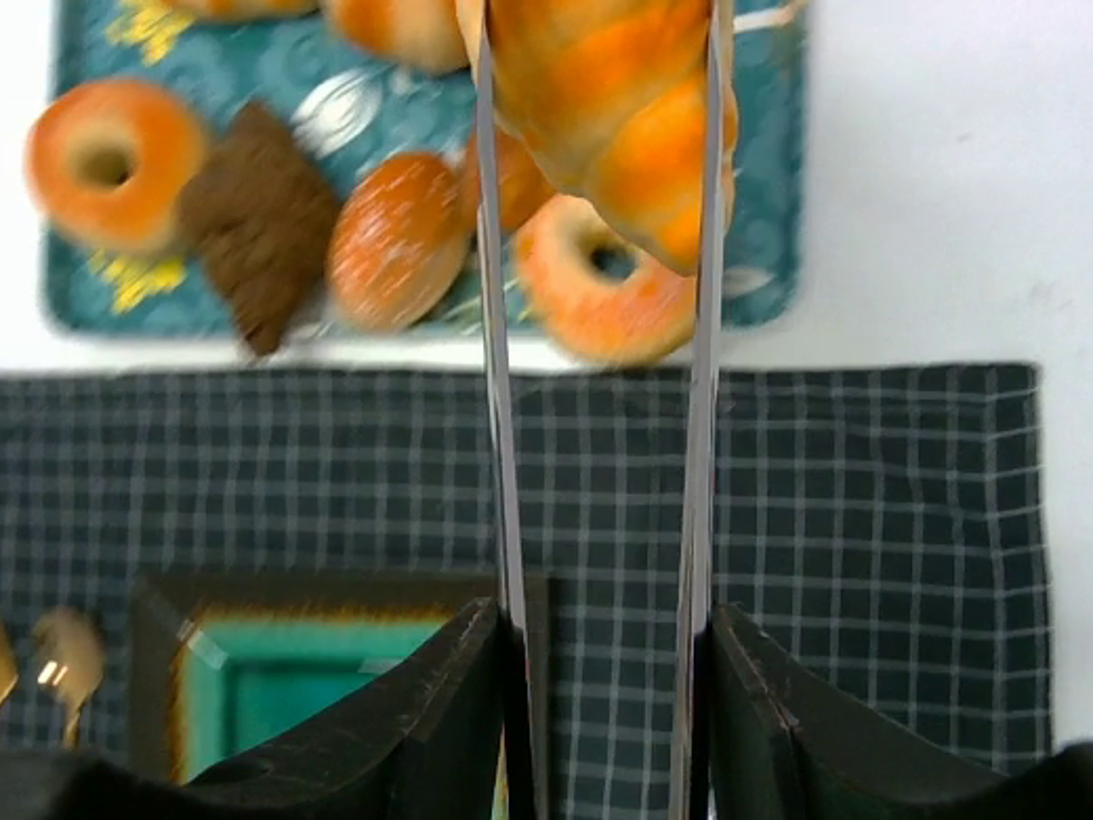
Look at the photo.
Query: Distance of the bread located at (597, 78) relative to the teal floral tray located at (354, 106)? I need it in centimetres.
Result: 25.9 centimeters
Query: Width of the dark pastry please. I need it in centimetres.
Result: 6.6 centimeters
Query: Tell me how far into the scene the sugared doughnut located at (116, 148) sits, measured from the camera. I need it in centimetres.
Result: 38.6 centimeters
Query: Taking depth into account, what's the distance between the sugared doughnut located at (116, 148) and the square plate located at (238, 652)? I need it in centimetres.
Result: 24.5 centimeters
